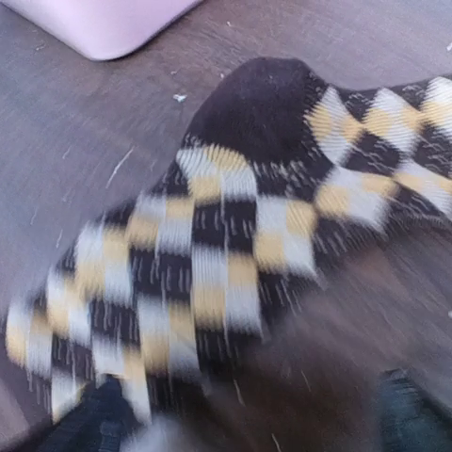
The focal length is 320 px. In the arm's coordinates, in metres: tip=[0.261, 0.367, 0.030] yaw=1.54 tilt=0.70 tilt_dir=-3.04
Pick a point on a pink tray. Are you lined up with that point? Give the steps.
Pink tray: at (104, 28)
Going straight down, the gripper lands at: (256, 381)
Offset right in the image ≈ -0.074 m
Offset up in the image ≈ 0.166 m
Image right, in the arm's axes = (cos(yaw), sin(yaw)) = (cos(1.54), sin(1.54)) = (0.031, 1.000)
Image up, in the arm's axes = (-sin(yaw), cos(yaw)) = (-1.000, 0.031)
Move = offset right × image right + offset up × image up = -0.074 × (0.031, 1.000) + 0.166 × (-1.000, 0.031) = (-0.168, -0.069) m
Goal = tip + move = (0.261, 0.367) + (-0.168, -0.069) = (0.093, 0.298) m
Distance to move = √((-0.168)² + (-0.069)²) = 0.182 m
Lined up (within 0.02 m)? 0.182 ≥ 0.02, so no
